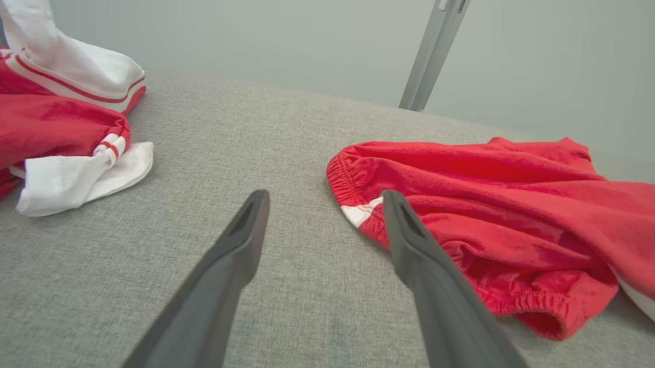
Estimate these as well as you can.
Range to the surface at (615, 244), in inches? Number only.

6.3

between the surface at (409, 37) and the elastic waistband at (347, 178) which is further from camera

surface at (409, 37)

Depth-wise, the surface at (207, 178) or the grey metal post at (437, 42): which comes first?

surface at (207, 178)

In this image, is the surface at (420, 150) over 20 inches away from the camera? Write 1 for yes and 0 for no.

0

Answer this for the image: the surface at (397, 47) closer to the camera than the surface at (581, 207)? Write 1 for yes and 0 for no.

0

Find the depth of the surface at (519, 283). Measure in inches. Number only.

6.4

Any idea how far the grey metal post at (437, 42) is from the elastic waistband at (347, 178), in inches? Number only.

20.7

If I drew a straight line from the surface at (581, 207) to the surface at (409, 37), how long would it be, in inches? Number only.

20.7

